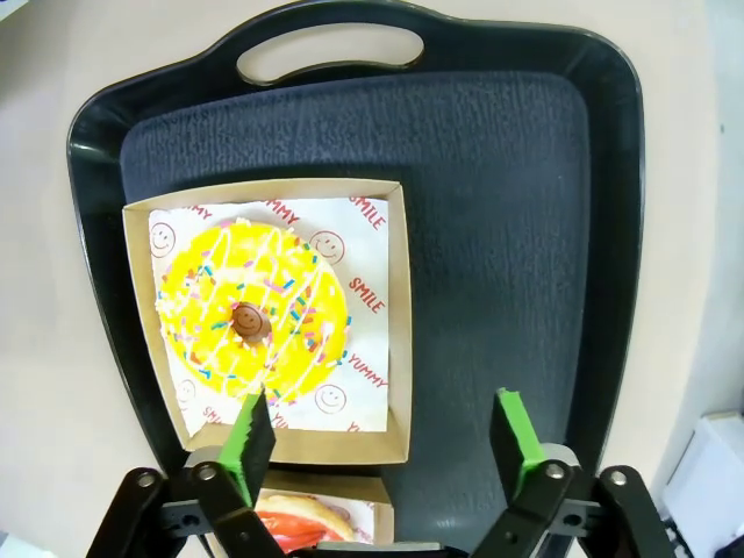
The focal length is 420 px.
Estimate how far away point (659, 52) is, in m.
0.165
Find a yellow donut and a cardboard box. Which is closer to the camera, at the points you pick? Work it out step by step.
Yellow donut: pixel (238, 262), depth ~ 17.8 cm
Cardboard box: pixel (298, 446), depth ~ 21.9 cm
Compare the depths: 17.8 < 21.9
Closer: yellow donut
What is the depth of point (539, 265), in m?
0.207
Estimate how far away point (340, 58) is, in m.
0.174
